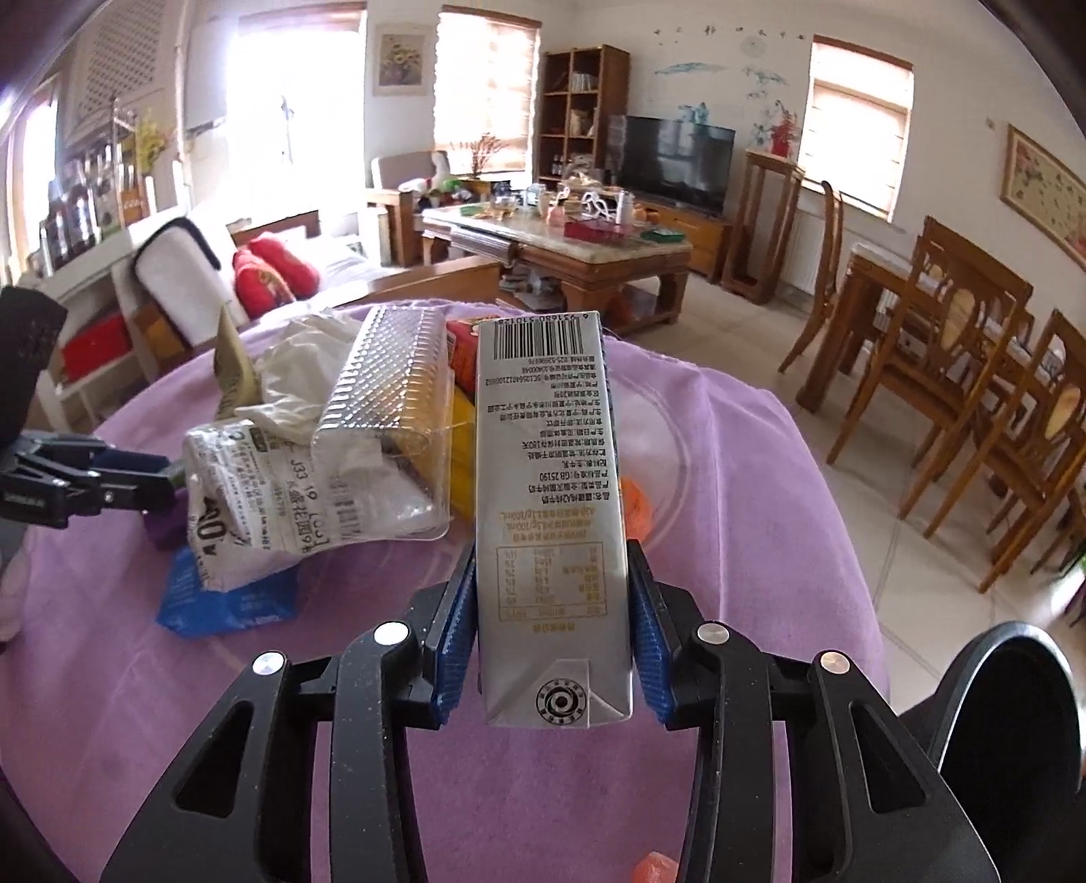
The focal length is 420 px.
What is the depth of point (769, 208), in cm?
237.6
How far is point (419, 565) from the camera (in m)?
0.165
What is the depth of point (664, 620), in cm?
7.7
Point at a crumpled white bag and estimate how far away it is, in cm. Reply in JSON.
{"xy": [286, 490], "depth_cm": 12.7}
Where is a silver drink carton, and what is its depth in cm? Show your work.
Pixel: (547, 490)
Edges: (475, 524), (624, 519)
Size in pixels = √((624 - 475)² + (524 - 519)²) = 149 px
Actual size ≈ 3.3 cm
Depth = focal length × actual size / size in pixels = 420 × 3.3 / 149 = 9.3 cm
